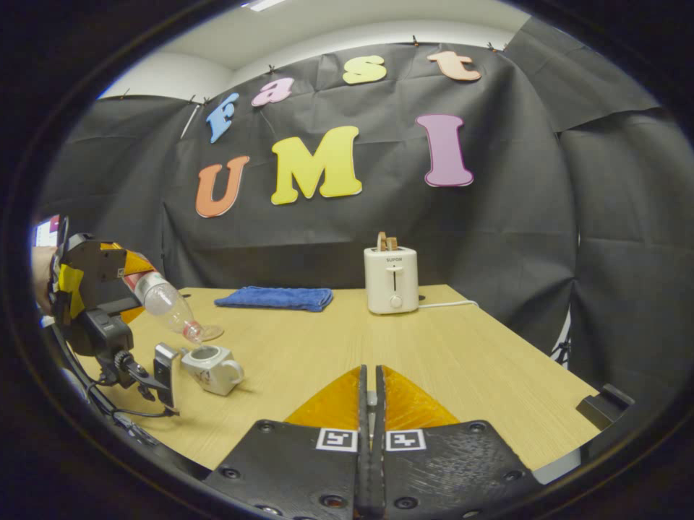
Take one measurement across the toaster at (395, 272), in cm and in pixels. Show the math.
Physical span ≈ 12.9 cm
Edges: (365, 274), (417, 271)
Span in pixels = sqrt((417 - 365)^2 + (274 - 271)^2) = 52 px
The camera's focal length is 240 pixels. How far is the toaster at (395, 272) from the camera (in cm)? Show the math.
Distance = focal length * physical span / span in pixels = 240 * 12.9 / 52 = 59.5 cm
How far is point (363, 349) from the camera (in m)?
0.400
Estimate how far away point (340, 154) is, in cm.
75.9
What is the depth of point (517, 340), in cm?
35.1
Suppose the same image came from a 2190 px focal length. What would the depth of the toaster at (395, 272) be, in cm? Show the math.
Distance = focal length * physical span / span in pixels = 2190 * 12.9 / 52 = 543.3 cm
